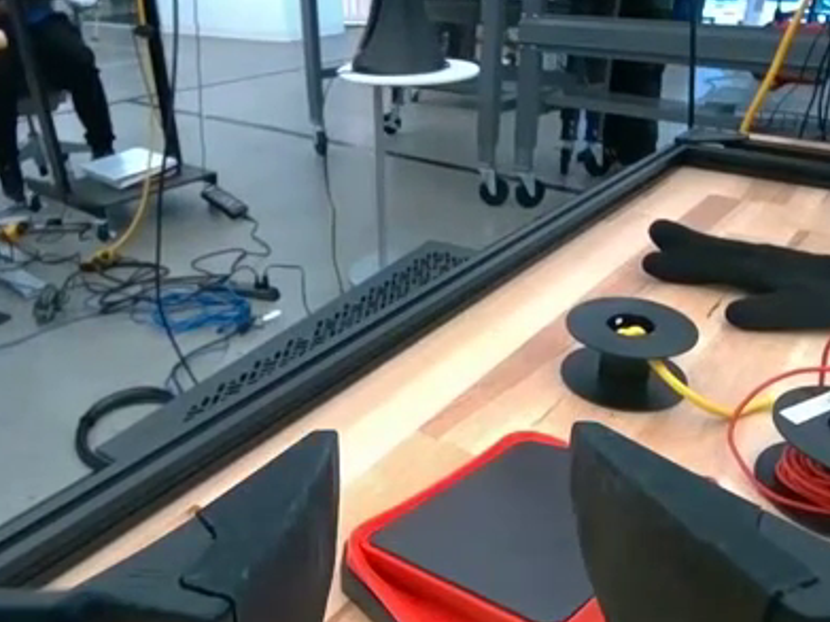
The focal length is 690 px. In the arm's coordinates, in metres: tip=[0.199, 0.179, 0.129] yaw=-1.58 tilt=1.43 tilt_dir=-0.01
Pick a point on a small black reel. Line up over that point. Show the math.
Small black reel: at (629, 347)
Where the gripper would land: below the image
Gap right in the image ≈ 0.109 m
Gap up in the image ≈ 0.219 m
Image right, in the arm's axes = (cos(yaw), sin(yaw)) = (cos(-1.58), sin(-1.58)) = (-0.009, -1.000)
Image up, in the arm's axes = (-sin(yaw), cos(yaw)) = (1.000, -0.009)
Move = gap right · image right + gap up · image up = 0.109 · (-0.009, -1.000) + 0.219 · (1.000, -0.009) = (0.218, -0.111) m
Goal = tip + move = (0.199, 0.179) + (0.218, -0.111) = (0.417, 0.068) m
Length of the move = √(0.218² + (-0.111)²) = 0.245 m
Already lined up (within 0.02 m)? 0.245 ≥ 0.02, so no
